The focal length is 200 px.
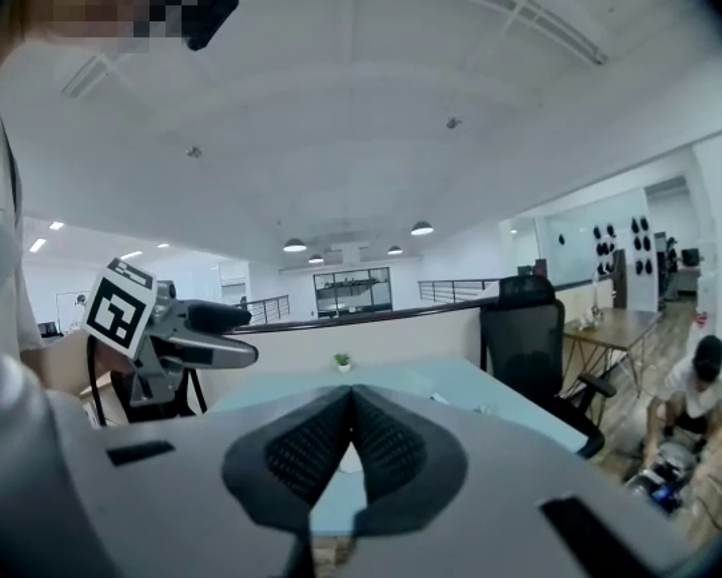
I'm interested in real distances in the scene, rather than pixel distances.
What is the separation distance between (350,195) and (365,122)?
7.502 feet

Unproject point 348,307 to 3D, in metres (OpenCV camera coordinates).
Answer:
(-0.471, 0.742, 7.911)

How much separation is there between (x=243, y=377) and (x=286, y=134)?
10.745 feet

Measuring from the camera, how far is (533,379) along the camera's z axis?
2.839 feet

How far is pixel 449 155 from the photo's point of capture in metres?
3.44

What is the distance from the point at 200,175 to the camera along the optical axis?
8.880ft

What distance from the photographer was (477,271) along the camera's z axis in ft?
16.19

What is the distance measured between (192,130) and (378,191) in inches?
159.16

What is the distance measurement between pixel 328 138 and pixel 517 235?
485.9cm

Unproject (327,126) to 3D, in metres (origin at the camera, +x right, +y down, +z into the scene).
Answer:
(-0.487, -2.449, 2.503)

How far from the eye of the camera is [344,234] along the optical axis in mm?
7320

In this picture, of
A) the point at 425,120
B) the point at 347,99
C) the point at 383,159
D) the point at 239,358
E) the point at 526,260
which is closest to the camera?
the point at 239,358

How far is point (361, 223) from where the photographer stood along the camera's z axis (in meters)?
6.46

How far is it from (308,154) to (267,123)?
981mm

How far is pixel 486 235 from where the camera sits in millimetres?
4401

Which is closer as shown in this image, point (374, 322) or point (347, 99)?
point (374, 322)

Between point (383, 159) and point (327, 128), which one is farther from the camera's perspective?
point (383, 159)

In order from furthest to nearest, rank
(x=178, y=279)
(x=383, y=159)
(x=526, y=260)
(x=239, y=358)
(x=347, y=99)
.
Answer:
(x=178, y=279) > (x=526, y=260) > (x=383, y=159) > (x=347, y=99) > (x=239, y=358)

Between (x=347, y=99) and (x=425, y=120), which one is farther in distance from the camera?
(x=425, y=120)

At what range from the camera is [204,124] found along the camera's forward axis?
1825 mm

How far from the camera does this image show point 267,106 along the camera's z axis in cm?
190.2

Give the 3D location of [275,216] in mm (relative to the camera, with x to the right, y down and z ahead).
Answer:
(-2371, -2003, 5146)

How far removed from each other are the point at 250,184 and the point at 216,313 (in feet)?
14.76
